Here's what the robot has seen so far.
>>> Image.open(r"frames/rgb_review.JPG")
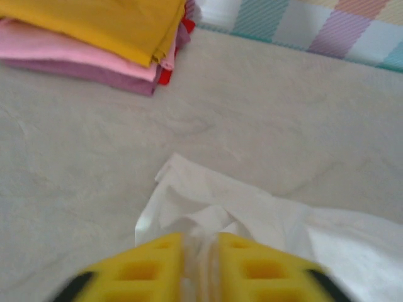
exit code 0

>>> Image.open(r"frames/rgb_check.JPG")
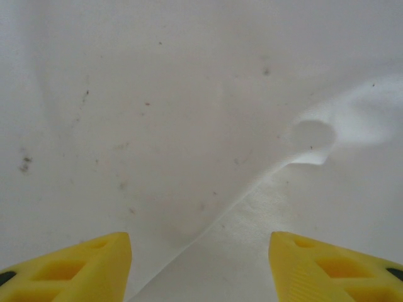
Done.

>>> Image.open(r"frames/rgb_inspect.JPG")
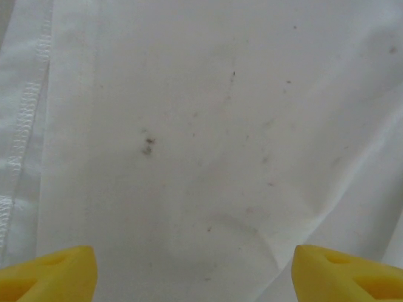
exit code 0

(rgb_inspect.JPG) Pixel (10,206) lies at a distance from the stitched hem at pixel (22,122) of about 4.0 centimeters.
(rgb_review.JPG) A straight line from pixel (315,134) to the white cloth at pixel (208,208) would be 22.9 centimeters long.
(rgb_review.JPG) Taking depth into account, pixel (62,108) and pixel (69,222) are 16.0 centimeters apart.
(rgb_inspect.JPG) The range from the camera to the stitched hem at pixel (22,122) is 13.5 centimeters.
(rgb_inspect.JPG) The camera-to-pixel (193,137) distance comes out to 15.3 centimeters.
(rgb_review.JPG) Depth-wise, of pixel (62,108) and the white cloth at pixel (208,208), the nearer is the white cloth at pixel (208,208).
